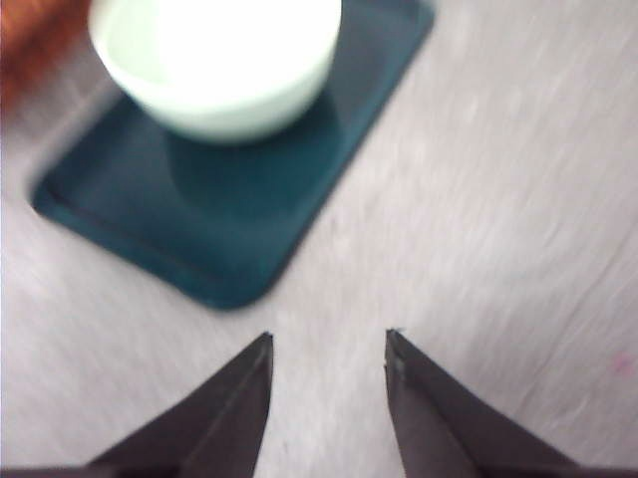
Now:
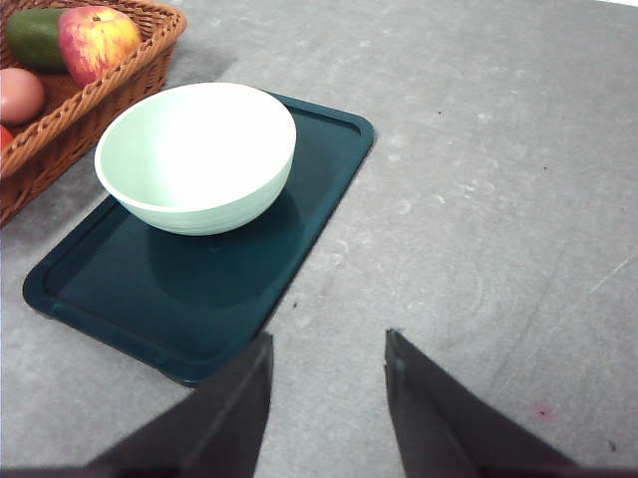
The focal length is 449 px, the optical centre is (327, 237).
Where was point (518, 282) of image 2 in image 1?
[605, 207]
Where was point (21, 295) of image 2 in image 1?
[23, 195]
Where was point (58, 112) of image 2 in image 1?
out of view
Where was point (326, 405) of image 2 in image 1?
[368, 339]
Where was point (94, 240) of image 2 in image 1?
[102, 136]
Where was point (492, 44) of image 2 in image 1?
out of view
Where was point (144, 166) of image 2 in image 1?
[154, 46]
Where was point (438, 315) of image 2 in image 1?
[503, 242]
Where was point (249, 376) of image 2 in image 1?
on the gripper
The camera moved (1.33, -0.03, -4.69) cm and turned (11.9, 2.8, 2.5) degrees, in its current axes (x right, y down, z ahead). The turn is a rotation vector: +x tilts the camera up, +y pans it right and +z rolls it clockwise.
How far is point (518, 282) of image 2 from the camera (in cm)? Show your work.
In image 1: (605, 207)
Lens distortion: small
Corrected for the turn = (605, 207) rotated by (-11.9, -2.8, -2.5) degrees = (577, 289)
Disparity in x = 577 − 518 = 59 px
Pixels from centre = 577 − 327 = 250 px
Depth = (focal length × move right − pixels from centre × move ahead) ÷ disparity = (449 × 1.33 − 250 × (-4.69)) ÷ 59 = (597.17 − (-1172.5)) ÷ 59 = 1769.67 ÷ 59 = 30.0 cm
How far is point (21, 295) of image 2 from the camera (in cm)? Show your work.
In image 1: (23, 195)
Lens distortion: small
Corrected for the turn = (23, 195) rotated by (-11.9, -2.8, -2.5) degrees = (-11, 303)
Disparity in x = -11 − 21 = -32 px
Pixels from centre = -11 − 327 = -338 px
Depth = (focal length × move right − pixels from centre × move ahead) ÷ disparity = (449 × 1.33 − (-338) × (-4.69)) ÷ (-32) = (597.17 − 1585.22) ÷ (-32) = -988.05 ÷ (-32) = 30.9 cm
